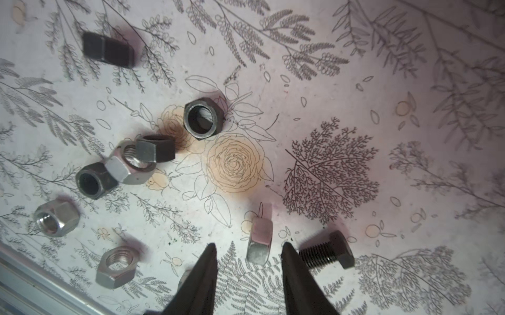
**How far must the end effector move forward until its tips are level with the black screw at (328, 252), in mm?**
10 millimeters

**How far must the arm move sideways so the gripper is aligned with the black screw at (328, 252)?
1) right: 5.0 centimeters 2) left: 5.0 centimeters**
1)

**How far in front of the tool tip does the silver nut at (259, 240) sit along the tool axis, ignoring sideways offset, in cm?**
0.7 centimeters

